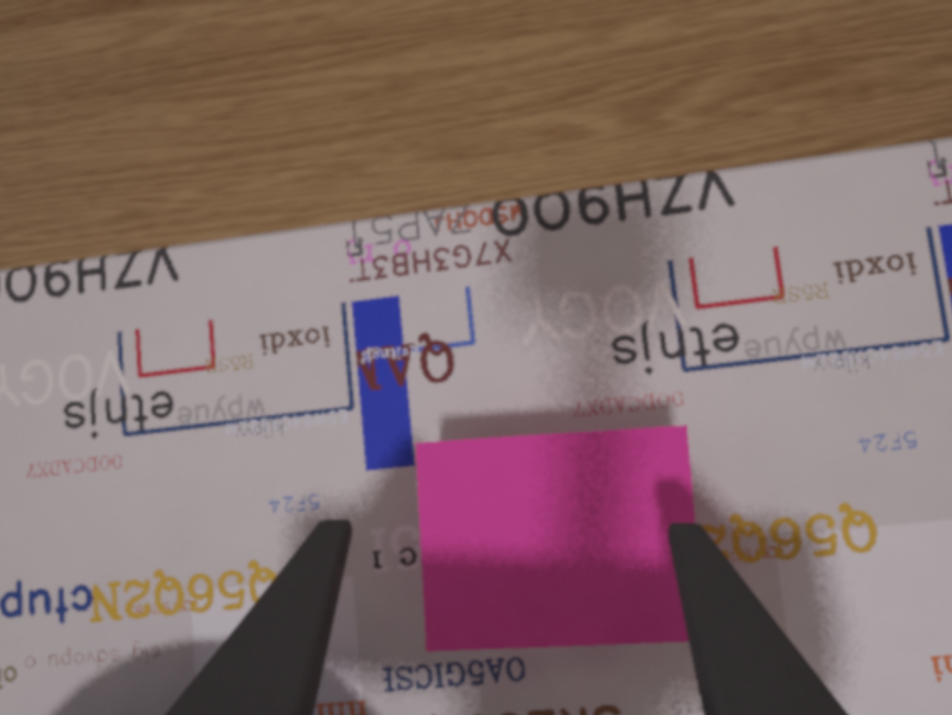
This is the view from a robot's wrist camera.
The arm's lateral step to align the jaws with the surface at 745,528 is 74 mm right.
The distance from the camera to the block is 173 mm.
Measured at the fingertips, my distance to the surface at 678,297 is 107 mm.
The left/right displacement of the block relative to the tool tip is 12 mm right.
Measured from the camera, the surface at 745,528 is 203 mm away.
